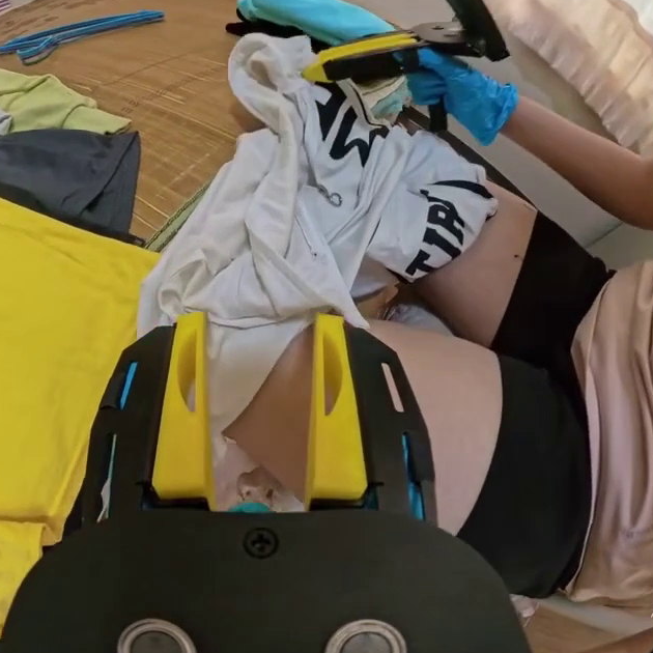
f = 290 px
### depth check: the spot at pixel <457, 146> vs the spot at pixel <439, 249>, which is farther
the spot at pixel <457, 146>

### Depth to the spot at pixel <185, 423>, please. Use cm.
6.9cm

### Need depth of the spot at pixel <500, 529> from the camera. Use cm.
16.0cm

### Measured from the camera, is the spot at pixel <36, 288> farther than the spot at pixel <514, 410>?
no

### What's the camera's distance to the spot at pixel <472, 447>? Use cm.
16.9cm

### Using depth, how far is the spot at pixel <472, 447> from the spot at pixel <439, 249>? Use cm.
17.4cm

